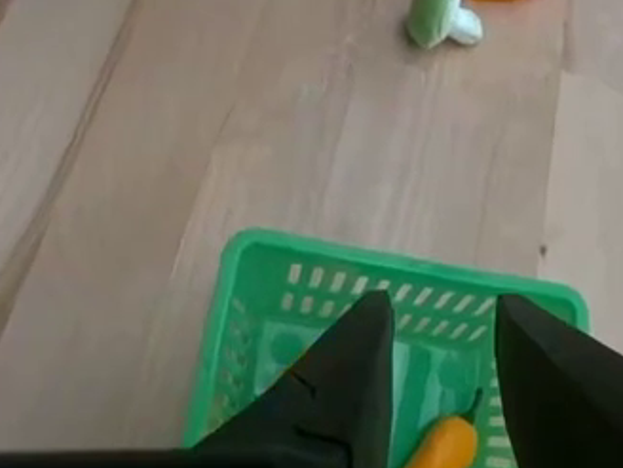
For this image, determine the depth of the point at (x=441, y=50). No need to be exact. Say it as you would aloud.
Answer: Two hundred seventy-five millimetres
Is the green basket at (x=280, y=307) more than 100 millimetres from where the picture was taken? Reply YES or NO.
Answer: YES
Say which is more distant from the camera: the point at (x=268, y=137) or the point at (x=601, y=385).
Answer: The point at (x=268, y=137)
What is the distance between the point at (x=601, y=385) and the green basket at (x=280, y=307), measured point to point? No need to be exact. Say it as you would aloud.
Answer: One hundred fifty-eight millimetres
